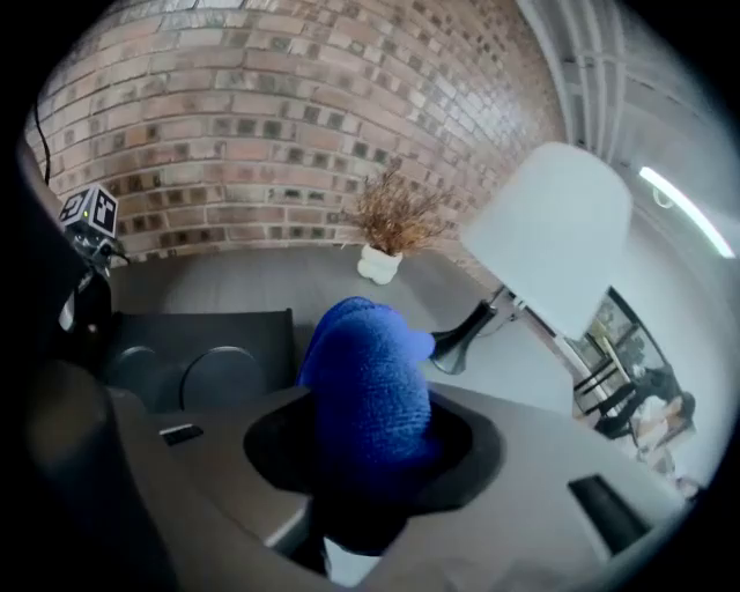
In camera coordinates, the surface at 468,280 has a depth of 25.6 in.
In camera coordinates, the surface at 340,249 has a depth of 20.6 in.
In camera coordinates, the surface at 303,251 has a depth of 17.9 in.
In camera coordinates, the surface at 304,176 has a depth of 17.3 in.
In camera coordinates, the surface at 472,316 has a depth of 10.4 in.
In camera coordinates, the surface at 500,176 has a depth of 31.8 in.
